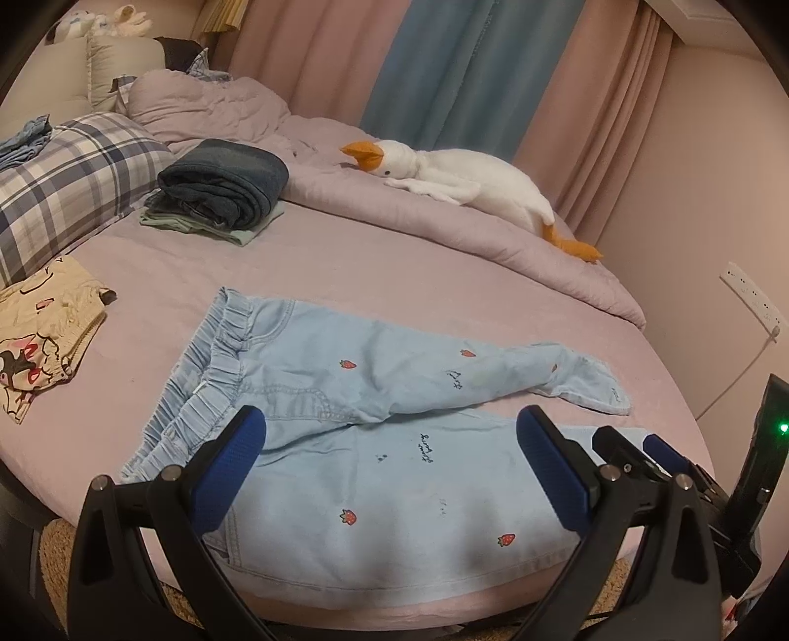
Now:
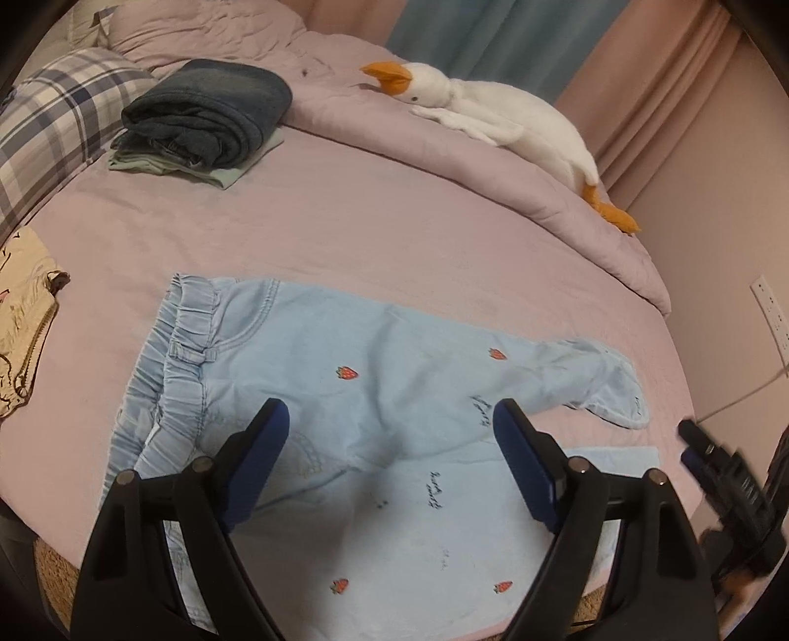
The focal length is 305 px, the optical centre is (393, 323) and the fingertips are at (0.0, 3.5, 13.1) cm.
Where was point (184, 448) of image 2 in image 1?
[222, 404]
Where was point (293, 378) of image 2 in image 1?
[306, 364]
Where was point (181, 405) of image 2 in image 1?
[223, 374]
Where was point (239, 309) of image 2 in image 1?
[267, 318]
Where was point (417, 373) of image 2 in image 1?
[403, 363]
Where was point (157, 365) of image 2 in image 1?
[205, 345]
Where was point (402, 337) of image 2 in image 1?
[389, 340]
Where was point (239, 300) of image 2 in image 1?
[267, 311]
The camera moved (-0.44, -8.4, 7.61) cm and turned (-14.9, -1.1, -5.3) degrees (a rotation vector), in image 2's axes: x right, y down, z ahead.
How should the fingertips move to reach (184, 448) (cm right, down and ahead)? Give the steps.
Match in image 1: (222, 404)
Lens distortion: too large to triangulate
Depth by eye ≈ 14.6 cm
Right of the camera ≈ -13.1 cm
Down from the camera ≈ 7.9 cm
Offset = (right, down, depth) - fingertips = (-13.1, 7.9, 14.6) - (0.0, 3.5, 13.1) = (-13.1, 4.4, 1.5) cm
Would closing now pinch that exact spot? no
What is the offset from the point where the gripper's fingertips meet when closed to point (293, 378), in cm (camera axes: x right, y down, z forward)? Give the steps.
Match in image 1: (306, 364)
Lens distortion: small
Corrected for the turn = (306, 364) rotated by (14.9, 1.1, 5.3) degrees = (312, 276)
Parallax in y = 276 - 378 = -102 px
Pixels from centre = 276 - 323 = -47 px
Depth = (focal length * move down - pixels from centre * move ahead) / parallax = (305 * (-8.4) - (-47) * 7.61) / (-102) = (-2562 - (-357.67)) / (-102) = -2204.33 / (-102) = 21.6 cm
Right of the camera ≈ -7.5 cm
Down from the camera ≈ 4.1 cm
Offset = (right, down, depth) - fingertips = (-7.5, 4.1, 21.6) - (0.0, 3.5, 13.1) = (-7.5, 0.6, 8.5) cm
Would closing now pinch that exact spot? no
